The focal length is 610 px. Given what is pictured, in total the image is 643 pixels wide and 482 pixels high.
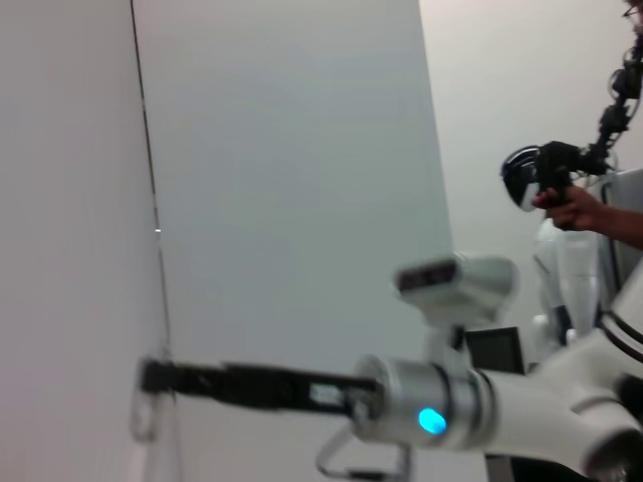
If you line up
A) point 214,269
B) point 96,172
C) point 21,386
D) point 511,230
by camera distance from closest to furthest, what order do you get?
point 21,386 → point 96,172 → point 214,269 → point 511,230

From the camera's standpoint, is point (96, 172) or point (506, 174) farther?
point (506, 174)

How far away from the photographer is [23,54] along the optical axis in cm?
63.1

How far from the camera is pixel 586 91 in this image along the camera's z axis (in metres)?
2.40

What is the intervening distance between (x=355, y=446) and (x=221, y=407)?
183 millimetres

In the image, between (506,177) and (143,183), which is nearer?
(143,183)

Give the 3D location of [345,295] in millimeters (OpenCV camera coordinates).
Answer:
(38, 66, 775)

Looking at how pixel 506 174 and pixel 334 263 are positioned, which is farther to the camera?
pixel 506 174

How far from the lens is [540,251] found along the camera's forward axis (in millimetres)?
1843

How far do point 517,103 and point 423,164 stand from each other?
1.89m

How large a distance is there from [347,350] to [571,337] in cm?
115.4

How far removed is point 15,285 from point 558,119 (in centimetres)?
227.9

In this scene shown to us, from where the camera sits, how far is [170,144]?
84.3 centimetres

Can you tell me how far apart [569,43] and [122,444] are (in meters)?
2.34

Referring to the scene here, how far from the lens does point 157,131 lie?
0.85 m

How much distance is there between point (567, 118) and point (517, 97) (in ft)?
0.67

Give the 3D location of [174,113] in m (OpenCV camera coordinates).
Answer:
(-0.193, -0.178, 0.843)

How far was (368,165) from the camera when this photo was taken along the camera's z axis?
774mm

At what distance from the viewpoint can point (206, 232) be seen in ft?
2.71

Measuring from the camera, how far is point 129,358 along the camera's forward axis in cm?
74.1

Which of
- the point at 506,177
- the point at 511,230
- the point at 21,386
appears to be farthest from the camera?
the point at 511,230

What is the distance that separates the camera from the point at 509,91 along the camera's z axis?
2472 mm

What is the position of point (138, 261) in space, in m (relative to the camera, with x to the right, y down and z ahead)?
(-0.227, 0.023, 0.787)
